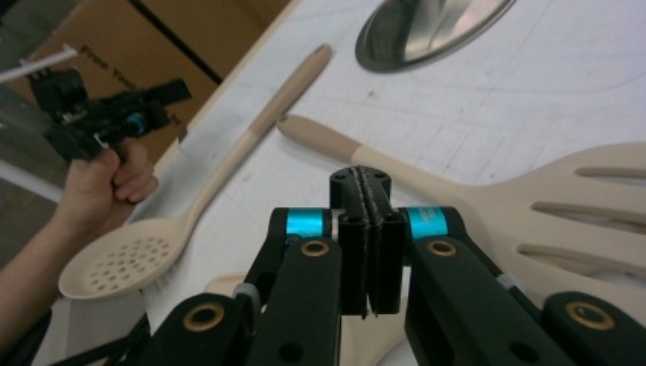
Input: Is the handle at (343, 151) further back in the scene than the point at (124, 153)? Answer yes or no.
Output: No.
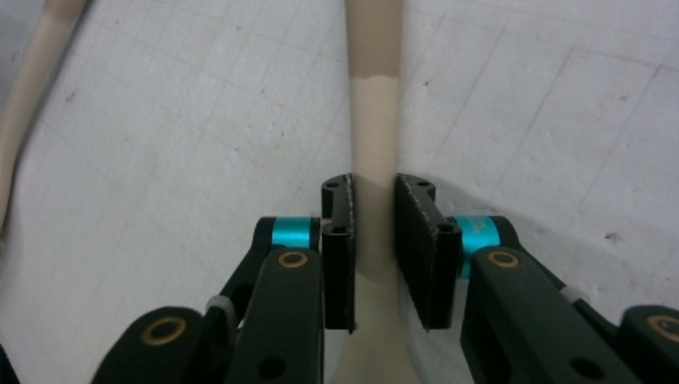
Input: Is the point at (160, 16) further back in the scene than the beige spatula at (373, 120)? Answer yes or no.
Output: Yes.
